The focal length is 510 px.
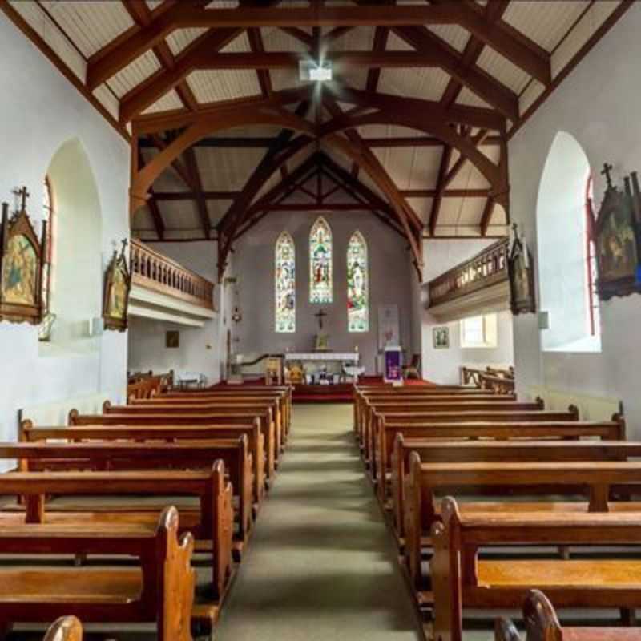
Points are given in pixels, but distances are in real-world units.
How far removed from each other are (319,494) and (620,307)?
308 cm

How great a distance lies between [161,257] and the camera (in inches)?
352

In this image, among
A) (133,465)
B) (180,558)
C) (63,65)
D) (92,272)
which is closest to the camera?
(180,558)

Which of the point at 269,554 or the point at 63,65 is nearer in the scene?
the point at 269,554

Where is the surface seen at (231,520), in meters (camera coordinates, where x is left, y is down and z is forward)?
(0.52, 1.18, 3.00)

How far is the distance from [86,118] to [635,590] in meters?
6.21

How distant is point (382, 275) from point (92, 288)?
11.0 meters

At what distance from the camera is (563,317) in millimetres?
5855

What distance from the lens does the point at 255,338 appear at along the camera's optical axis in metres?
15.8

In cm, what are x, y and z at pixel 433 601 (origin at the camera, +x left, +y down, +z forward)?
(-51, 125, 227)

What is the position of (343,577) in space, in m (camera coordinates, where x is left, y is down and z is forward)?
(-0.13, 1.48, 2.93)

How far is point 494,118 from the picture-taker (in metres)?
7.18

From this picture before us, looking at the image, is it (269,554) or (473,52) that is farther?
(473,52)

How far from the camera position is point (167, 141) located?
10570mm

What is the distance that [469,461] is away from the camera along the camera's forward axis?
10.7ft

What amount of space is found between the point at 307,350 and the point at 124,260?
31.2 ft

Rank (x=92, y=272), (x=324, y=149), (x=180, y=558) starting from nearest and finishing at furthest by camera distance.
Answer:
(x=180, y=558), (x=92, y=272), (x=324, y=149)

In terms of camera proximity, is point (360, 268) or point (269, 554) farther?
point (360, 268)

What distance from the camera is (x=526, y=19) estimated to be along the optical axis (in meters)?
5.24

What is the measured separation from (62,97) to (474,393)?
6.08 meters

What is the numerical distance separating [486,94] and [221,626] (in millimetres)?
6601

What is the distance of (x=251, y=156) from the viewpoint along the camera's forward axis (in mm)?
11703

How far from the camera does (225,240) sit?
45.2 feet
